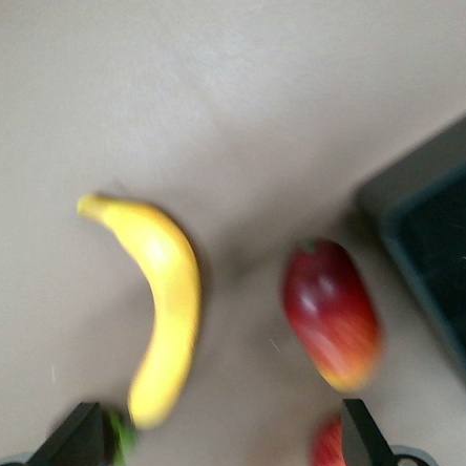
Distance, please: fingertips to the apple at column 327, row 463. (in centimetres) 20.7 cm.
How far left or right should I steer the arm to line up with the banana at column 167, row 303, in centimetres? 4.9 cm to the left.
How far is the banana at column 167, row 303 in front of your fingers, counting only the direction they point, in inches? 5.1 in.
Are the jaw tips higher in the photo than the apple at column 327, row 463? Yes.
